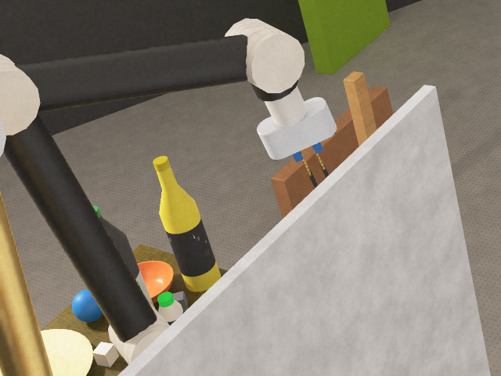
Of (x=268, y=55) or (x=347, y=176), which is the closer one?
(x=347, y=176)

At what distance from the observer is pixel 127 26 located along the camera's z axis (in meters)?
4.540

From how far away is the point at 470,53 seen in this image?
14.124ft

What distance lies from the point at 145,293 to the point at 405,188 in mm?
673

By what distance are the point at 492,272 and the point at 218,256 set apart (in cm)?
92.8

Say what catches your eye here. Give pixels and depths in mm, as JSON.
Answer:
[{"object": "bottle", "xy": [185, 231], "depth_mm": 2118}, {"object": "ball", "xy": [85, 307], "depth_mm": 2166}]

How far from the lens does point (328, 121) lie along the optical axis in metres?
1.889

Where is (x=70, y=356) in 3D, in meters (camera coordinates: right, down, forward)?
(-0.359, 0.334, 2.120)

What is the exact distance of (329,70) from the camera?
445.9 centimetres

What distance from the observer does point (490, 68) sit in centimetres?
416.1

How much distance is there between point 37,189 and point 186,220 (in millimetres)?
472

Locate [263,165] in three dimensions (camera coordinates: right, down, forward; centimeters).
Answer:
(4.8, -8.4, 399.3)

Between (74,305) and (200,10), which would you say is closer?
(74,305)

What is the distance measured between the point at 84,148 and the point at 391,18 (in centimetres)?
148.6

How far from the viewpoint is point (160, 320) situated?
6.277 feet

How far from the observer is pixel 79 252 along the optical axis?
1766 mm

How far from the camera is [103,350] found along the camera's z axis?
2.065m
